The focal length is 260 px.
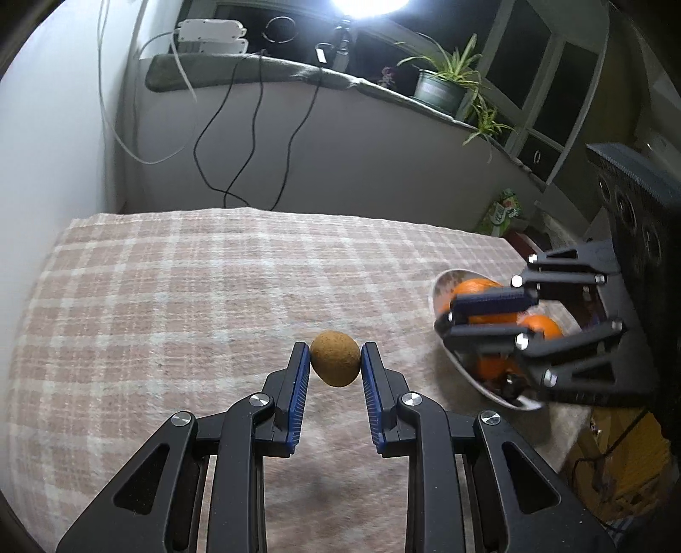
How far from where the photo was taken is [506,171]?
2.548ft

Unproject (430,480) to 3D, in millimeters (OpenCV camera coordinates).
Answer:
(22, 47, 46)

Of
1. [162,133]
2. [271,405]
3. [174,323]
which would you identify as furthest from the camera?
[162,133]

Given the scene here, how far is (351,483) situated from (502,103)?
2.202m

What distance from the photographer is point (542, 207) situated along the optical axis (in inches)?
38.01

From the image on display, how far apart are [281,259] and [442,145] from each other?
630 mm

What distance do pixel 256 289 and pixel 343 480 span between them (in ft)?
0.534

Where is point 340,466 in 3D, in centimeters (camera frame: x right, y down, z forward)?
(0.3, 11.2, 13.3)

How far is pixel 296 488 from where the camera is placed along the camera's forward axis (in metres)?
0.115

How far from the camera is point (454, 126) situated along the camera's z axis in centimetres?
58.5

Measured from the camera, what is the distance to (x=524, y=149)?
1603mm

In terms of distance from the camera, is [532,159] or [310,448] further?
[532,159]

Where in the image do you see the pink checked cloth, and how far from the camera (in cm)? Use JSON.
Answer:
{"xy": [191, 297], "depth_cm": 18.8}

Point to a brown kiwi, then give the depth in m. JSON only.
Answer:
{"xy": [334, 358], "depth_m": 0.116}

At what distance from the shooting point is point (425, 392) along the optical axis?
189mm

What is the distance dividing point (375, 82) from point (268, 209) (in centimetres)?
99.2

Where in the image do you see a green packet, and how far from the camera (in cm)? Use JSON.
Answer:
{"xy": [504, 212], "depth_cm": 83.9}

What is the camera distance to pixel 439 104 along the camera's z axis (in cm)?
57.5

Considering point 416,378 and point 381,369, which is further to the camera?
point 416,378

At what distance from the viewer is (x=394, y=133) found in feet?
1.834

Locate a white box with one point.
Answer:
(211,36)

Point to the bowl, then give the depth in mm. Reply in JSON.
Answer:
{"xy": [438, 289], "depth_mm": 244}
